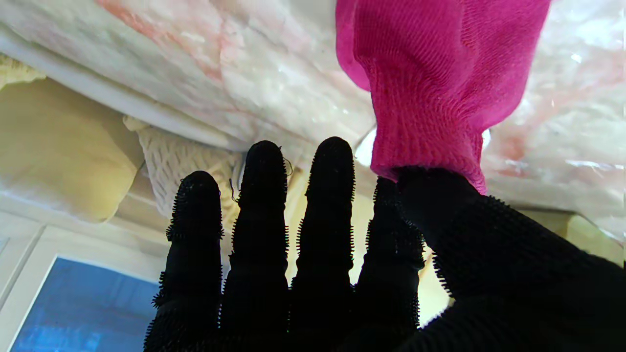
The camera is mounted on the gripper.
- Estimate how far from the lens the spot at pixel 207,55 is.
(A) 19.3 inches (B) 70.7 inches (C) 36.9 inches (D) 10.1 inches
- (D)
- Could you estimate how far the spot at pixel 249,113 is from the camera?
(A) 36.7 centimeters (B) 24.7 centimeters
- (A)
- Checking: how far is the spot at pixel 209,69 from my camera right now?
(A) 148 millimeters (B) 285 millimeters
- (B)
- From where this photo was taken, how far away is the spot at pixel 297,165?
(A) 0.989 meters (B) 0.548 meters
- (B)
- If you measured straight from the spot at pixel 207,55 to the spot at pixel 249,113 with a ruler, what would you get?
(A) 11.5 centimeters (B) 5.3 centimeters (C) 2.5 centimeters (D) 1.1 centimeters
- (A)
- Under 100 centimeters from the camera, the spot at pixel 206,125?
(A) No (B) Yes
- (B)
